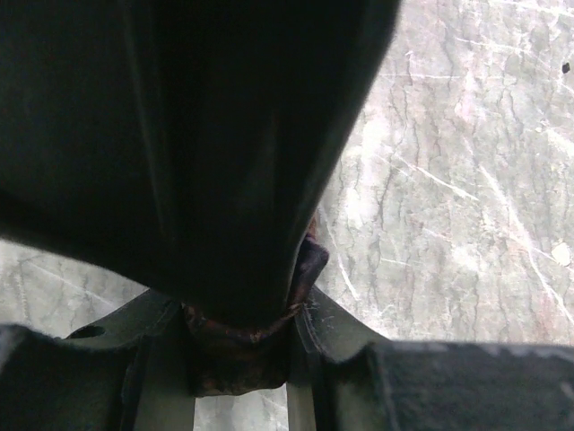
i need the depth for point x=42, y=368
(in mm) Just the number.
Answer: 31
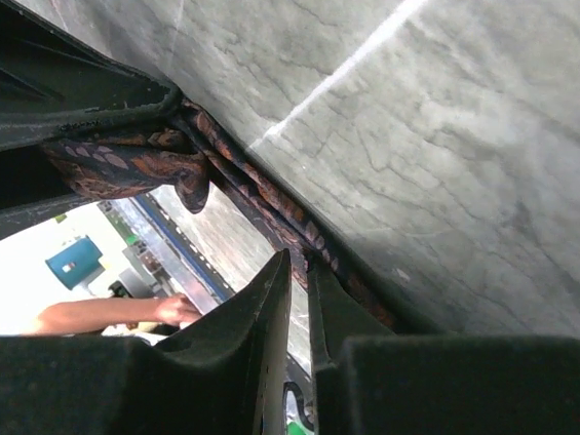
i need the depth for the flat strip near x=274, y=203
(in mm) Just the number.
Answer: 140
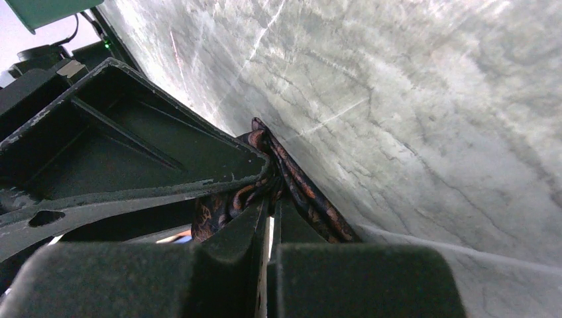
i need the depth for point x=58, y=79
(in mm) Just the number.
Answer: 119
